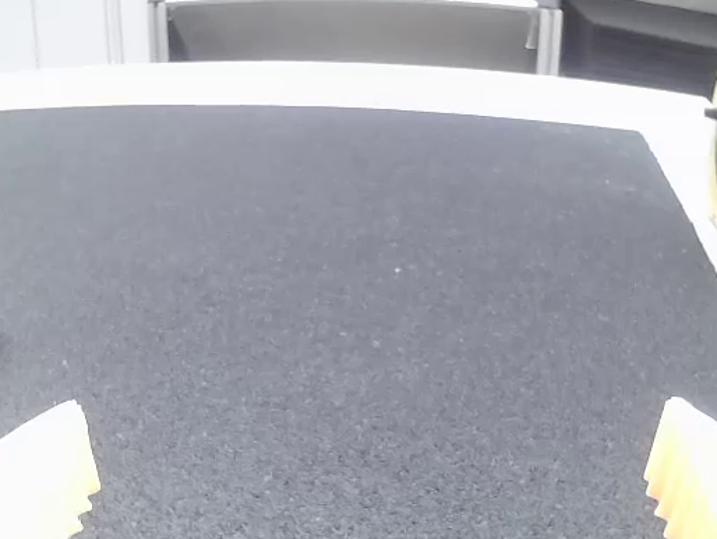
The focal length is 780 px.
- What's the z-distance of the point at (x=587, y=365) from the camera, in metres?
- 0.444 m, roughly.
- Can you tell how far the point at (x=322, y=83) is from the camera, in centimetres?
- Maybe 99.4 cm.
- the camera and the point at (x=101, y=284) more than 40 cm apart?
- Yes
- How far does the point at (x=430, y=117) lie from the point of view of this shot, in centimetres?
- 84.1 cm.
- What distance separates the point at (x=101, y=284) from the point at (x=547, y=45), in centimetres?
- Estimated: 111.7 cm.
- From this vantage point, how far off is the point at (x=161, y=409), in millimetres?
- About 405 mm from the camera.
